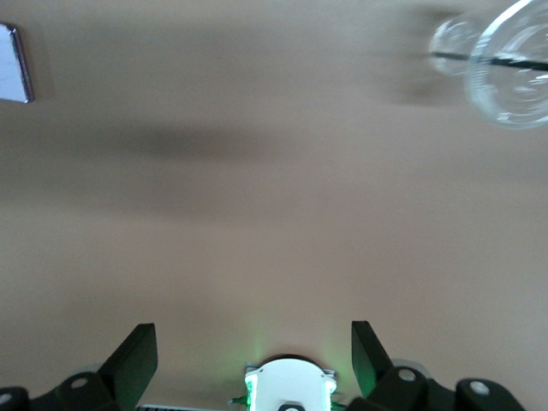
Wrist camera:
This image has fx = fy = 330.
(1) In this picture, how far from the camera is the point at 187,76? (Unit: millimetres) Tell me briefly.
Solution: Somewhere near 398 mm.
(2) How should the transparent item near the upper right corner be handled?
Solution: It should be gripped gently and steadily, as it may be made of breakable glass.
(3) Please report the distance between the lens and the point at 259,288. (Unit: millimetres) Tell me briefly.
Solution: Looks like 576 mm.
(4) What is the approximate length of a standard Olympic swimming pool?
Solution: A standard Olympic swimming pool is 50 metres long.
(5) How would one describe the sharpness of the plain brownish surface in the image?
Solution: Soft, with blurry shadows and reflections.
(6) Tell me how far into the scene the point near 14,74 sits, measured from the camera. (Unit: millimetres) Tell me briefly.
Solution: About 397 mm from the camera.
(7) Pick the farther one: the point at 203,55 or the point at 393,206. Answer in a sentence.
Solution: That's the point at 393,206.
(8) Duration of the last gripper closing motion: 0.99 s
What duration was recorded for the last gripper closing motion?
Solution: 0.99 s
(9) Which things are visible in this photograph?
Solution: Gripper fingers, a clear glass-like object, a partly visible pale flat-faced object, and a white device with green lights.
